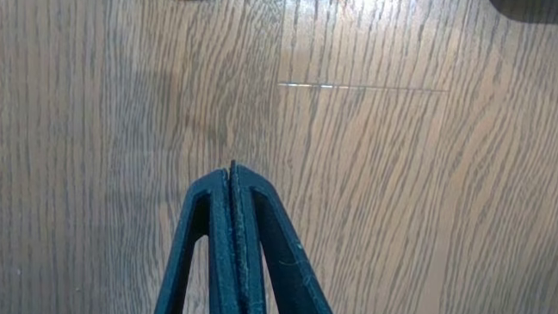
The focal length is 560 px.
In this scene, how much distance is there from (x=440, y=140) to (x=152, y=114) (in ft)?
0.727

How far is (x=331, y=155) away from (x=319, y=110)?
0.122 ft

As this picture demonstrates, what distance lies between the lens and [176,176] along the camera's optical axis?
0.435 meters

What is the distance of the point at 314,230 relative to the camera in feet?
1.524

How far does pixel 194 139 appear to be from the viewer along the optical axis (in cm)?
43.0

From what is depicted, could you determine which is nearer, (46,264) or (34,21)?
(34,21)

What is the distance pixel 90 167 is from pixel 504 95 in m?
0.318

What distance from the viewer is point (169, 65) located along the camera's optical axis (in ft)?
1.351

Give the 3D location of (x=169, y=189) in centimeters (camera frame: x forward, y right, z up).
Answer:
(43.8, -8.8, -2.5)

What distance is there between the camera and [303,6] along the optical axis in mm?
416

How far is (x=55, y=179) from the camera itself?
1.388 feet

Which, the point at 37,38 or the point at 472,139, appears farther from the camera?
the point at 472,139

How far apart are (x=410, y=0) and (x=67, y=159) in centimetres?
27.9

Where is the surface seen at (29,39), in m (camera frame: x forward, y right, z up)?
(0.392, -0.182, 0.088)

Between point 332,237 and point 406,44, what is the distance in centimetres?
15.8

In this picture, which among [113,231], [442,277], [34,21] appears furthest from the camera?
[442,277]

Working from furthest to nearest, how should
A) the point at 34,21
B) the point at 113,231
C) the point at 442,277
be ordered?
the point at 442,277 > the point at 113,231 > the point at 34,21

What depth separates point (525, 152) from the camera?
46.7cm

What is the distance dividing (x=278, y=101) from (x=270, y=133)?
0.084ft

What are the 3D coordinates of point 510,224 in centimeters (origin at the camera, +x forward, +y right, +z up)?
(48.4, 18.4, -5.6)

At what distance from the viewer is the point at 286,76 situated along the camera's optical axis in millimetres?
427

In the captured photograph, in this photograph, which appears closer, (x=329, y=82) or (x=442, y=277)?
(x=329, y=82)

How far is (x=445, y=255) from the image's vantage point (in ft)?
1.591
